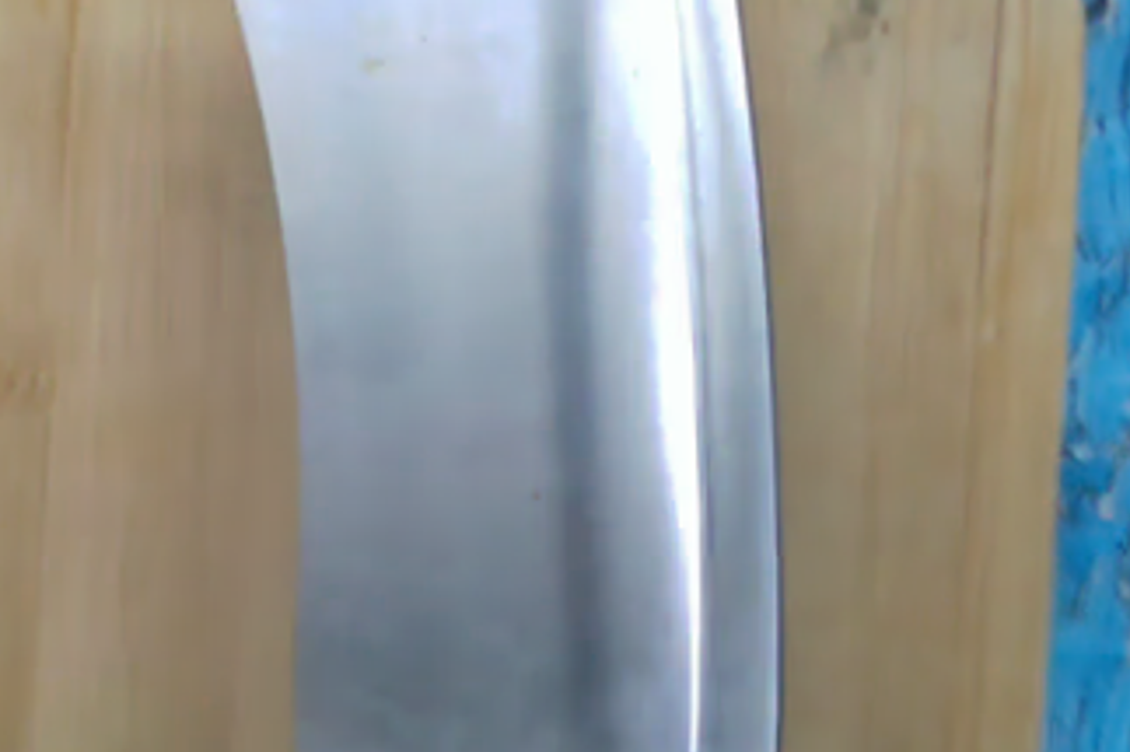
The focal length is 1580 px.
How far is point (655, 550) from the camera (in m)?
0.182
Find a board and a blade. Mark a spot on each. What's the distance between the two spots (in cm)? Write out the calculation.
Board: pixel (75, 575), depth ≈ 31.3 cm
Blade: pixel (495, 22), depth ≈ 18.0 cm
Difference in the image plane ≈ 10.6 cm
Depth difference = 31.3 - 18.0 = 13.3 cm
Straight-line distance = √(difference in the image plane² + depth difference²) = √(10.6² + 13.3²) = 17.0 cm
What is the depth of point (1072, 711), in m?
0.321
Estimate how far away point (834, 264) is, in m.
0.308
